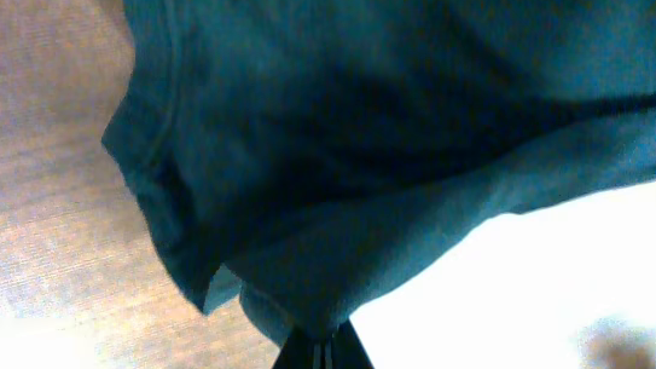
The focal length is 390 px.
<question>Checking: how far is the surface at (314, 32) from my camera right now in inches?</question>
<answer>8 in</answer>
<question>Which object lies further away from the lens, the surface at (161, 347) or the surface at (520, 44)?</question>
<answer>the surface at (520, 44)</answer>
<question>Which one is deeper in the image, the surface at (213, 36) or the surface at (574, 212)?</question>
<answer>the surface at (574, 212)</answer>
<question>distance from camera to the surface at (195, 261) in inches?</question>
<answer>8 in</answer>
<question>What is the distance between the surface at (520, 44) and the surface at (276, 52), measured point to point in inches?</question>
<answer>6 in</answer>
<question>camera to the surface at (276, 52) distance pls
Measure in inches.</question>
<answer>8 in</answer>
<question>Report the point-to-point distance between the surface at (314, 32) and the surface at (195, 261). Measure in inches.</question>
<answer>5 in</answer>
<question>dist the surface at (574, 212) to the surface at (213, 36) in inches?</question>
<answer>11 in</answer>
